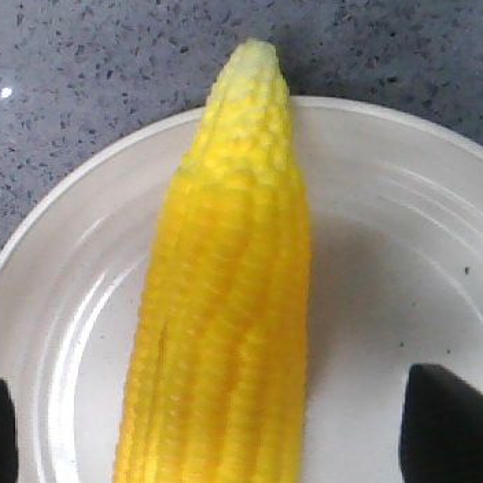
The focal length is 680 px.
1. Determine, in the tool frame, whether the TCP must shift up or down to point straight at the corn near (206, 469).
down
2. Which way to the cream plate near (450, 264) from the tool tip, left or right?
right
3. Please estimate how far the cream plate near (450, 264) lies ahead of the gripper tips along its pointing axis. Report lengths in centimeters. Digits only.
7.9
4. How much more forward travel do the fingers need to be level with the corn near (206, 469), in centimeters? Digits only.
2.7
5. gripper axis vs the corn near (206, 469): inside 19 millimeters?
no
